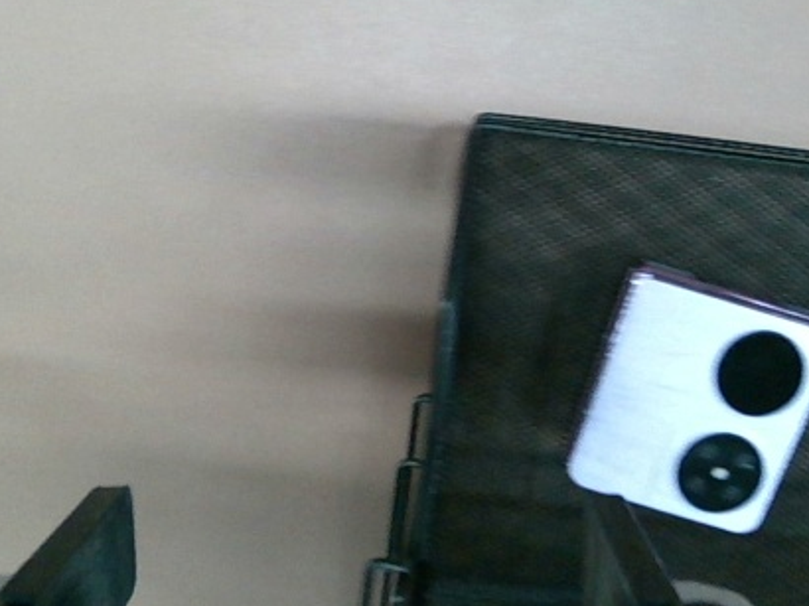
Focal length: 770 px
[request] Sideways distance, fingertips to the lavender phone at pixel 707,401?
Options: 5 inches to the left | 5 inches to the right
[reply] 5 inches to the right
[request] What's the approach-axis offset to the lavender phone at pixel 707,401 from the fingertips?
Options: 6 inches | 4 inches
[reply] 4 inches
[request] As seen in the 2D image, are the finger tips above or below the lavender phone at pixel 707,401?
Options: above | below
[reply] below
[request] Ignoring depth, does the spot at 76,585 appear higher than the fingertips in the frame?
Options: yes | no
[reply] no
